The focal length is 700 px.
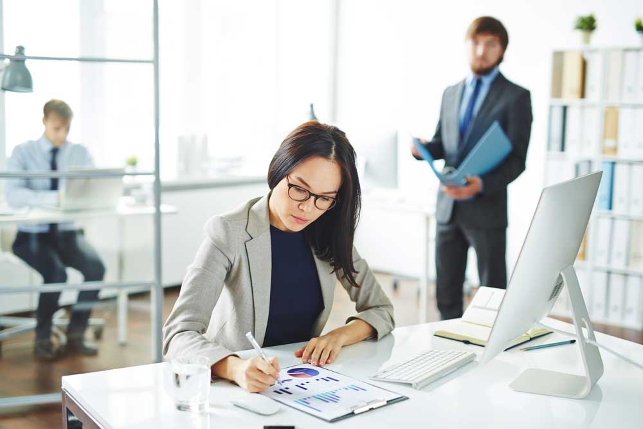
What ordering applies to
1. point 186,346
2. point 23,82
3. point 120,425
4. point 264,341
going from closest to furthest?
point 120,425
point 186,346
point 264,341
point 23,82

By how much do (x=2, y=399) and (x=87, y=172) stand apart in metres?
1.04

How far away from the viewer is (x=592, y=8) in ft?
15.5

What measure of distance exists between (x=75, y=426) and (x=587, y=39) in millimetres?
4064

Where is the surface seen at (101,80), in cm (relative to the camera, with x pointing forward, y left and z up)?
(316, 99, 60)

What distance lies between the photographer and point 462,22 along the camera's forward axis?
5.38 m

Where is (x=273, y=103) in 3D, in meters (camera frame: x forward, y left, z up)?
(5.99, 0.41, 0.94)

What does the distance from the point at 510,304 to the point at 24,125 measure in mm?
2389

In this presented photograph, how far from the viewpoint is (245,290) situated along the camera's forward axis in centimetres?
181

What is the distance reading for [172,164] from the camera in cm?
530

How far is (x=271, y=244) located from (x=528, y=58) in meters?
3.77

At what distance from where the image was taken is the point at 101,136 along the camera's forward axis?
321cm

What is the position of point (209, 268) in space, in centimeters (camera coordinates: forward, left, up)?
(173, 28, -13)

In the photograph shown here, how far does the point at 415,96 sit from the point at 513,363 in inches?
167

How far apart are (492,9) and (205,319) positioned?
13.9ft

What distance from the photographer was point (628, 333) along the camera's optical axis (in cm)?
429

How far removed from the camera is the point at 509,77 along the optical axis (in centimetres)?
517

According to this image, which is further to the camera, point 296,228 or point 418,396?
point 296,228

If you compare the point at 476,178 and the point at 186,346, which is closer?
the point at 186,346

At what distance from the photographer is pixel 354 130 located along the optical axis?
4266 mm

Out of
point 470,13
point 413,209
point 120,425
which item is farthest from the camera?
point 470,13

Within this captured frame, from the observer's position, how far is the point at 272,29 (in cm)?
588
